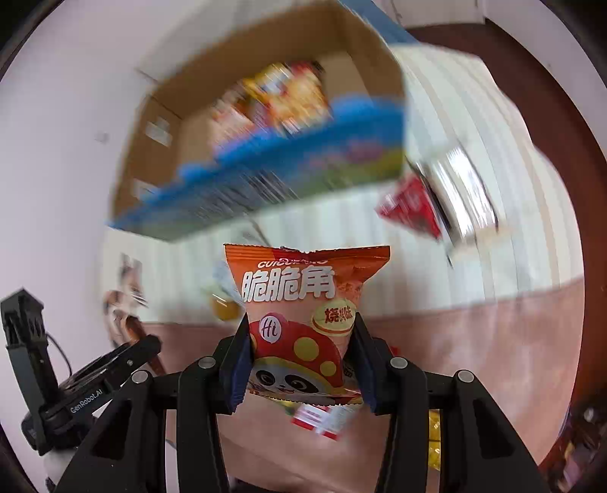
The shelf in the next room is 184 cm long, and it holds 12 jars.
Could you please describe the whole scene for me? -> A black gripper is holding a colourful snack packet above a table with a covering that is partly striped and partly pinkish brown. A cardboard box with a blue printed side stands on the table with some packets inside it. A few more wrapped items lie around on the table.
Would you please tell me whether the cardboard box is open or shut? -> It is open.
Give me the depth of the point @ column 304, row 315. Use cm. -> 8.5
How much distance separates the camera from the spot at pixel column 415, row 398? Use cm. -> 5.1
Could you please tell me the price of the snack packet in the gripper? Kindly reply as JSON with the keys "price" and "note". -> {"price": null, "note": "The price can't be told from this photo."}
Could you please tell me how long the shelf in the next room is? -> 184 cm
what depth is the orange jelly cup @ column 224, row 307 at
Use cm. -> 26.7
